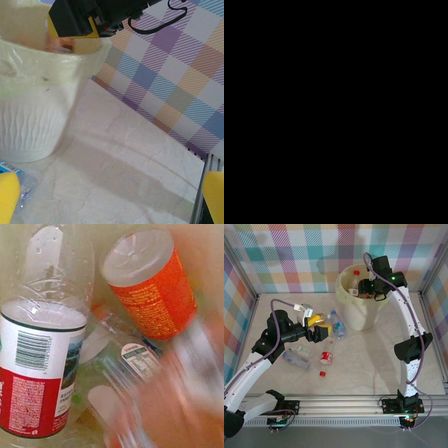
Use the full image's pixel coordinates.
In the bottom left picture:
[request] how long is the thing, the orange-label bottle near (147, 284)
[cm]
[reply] 9.5 centimetres
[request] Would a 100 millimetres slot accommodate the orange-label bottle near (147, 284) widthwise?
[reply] yes
